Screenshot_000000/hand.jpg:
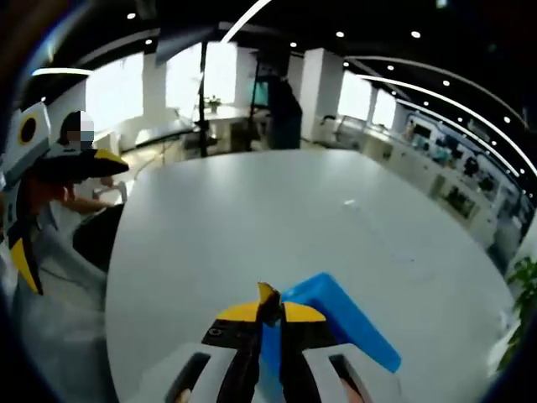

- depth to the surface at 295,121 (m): 1.772
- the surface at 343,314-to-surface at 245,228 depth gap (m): 0.164
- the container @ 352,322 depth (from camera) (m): 0.176
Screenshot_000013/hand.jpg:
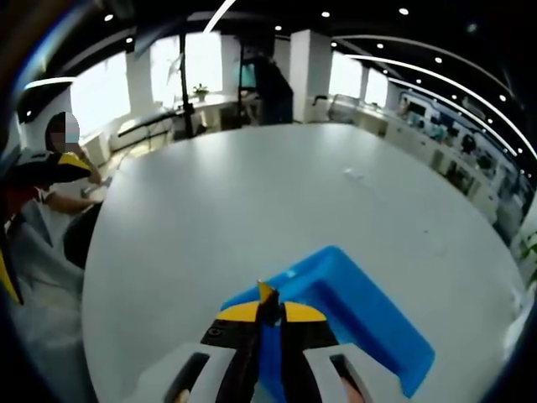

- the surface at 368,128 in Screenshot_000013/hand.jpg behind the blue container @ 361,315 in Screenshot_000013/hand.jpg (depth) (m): 2.422
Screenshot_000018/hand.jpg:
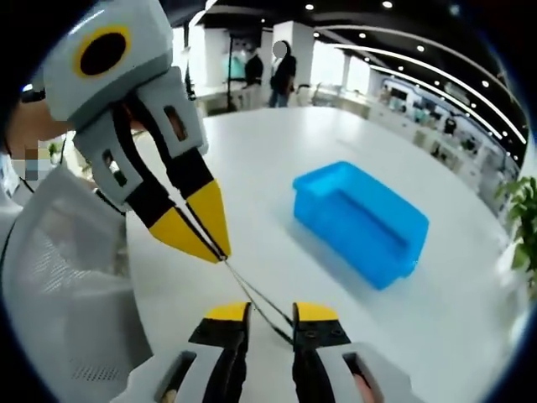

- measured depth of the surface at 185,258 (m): 0.187
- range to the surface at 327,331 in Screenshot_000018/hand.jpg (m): 0.069
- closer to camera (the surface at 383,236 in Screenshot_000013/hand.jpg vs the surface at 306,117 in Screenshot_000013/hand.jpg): surface at 383,236 in Screenshot_000013/hand.jpg
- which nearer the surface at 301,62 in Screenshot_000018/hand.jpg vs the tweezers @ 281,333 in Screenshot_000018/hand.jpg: tweezers @ 281,333 in Screenshot_000018/hand.jpg
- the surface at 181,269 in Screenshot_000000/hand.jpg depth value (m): 0.259
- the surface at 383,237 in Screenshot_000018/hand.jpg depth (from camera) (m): 0.219
